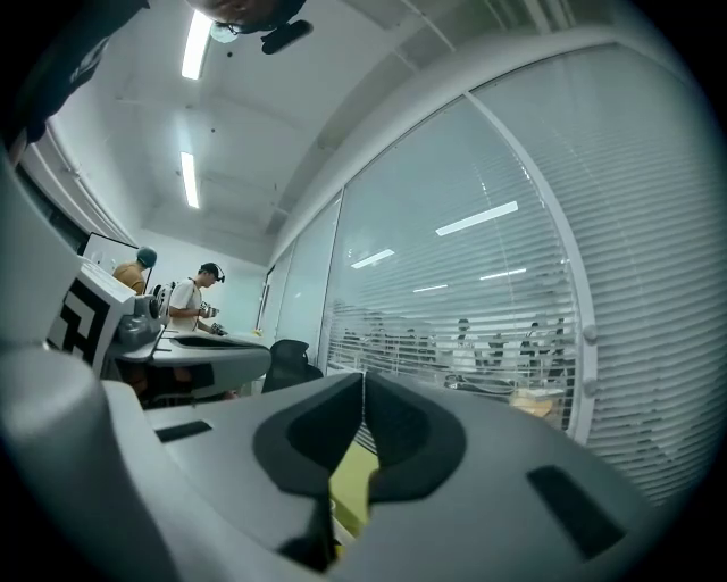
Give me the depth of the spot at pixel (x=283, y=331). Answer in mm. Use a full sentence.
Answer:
Relative to the camera, the spot at pixel (x=283, y=331) sits at a depth of 1563 mm.
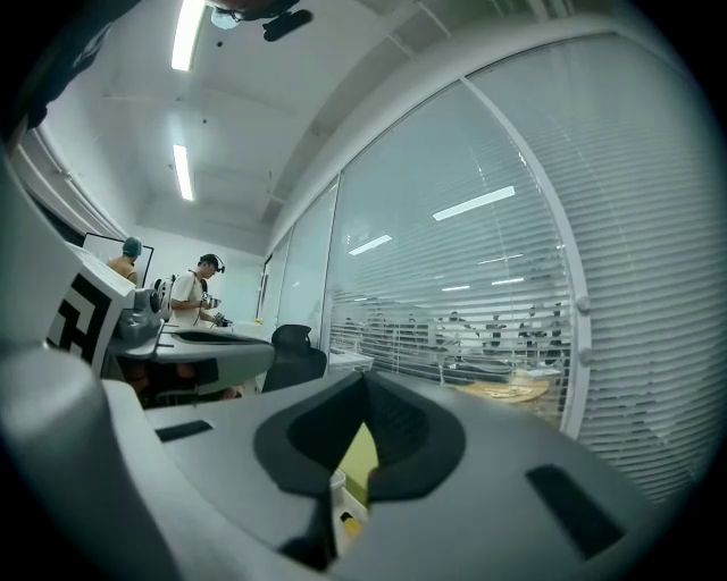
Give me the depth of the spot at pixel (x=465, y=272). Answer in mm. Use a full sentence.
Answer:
Relative to the camera, the spot at pixel (x=465, y=272) sits at a depth of 456 mm.
